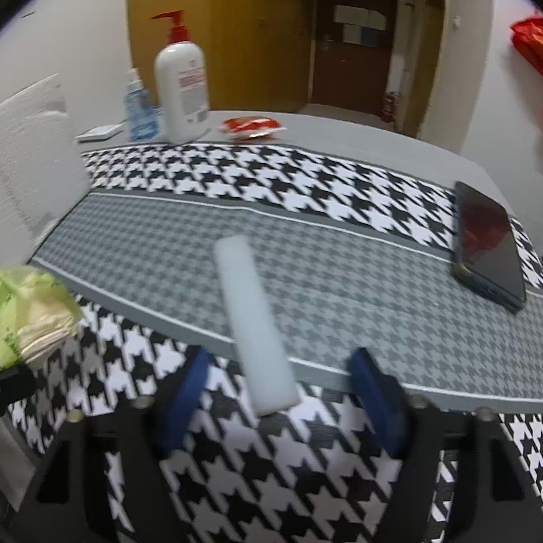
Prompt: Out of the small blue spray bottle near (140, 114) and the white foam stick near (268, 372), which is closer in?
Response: The white foam stick

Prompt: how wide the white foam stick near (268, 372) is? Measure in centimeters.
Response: 2 cm

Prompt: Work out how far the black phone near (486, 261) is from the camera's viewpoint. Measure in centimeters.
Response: 15 cm

